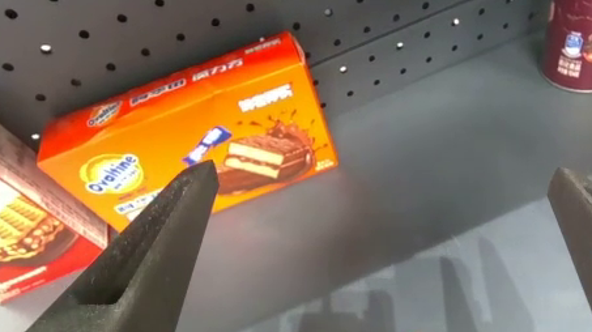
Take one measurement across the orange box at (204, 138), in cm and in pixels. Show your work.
Physical span ≈ 17.3 cm
Opposite edges: (68, 189), (316, 97)
Apparent span = √((316 − 68)² + (189 − 97)²) = 265 px
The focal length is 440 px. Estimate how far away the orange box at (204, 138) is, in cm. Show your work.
Depth = focal length × physical span / apparent span = 440 × 17.3 / 265 = 28.7 cm
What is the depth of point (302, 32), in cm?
31.7
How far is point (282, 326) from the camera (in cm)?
28.2
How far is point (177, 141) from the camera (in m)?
0.286
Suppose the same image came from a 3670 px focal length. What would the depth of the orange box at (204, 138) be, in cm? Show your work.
Depth = focal length × physical span / apparent span = 3670 × 17.3 / 265 = 239.6 cm
